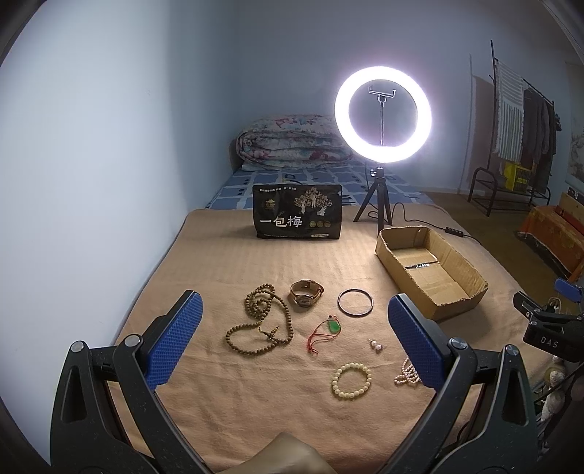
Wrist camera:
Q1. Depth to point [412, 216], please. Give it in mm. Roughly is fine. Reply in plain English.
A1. It's roughly 733 mm from the lens.

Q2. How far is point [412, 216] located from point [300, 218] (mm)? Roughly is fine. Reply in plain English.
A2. Around 433 mm, point to point.

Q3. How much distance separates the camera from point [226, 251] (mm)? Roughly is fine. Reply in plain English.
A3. Roughly 566 mm from the viewpoint.

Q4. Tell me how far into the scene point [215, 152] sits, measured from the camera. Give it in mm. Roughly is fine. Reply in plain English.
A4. I'd estimate 1004 mm.

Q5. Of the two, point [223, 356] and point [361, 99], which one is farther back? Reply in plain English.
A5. Point [361, 99] is the farther one.

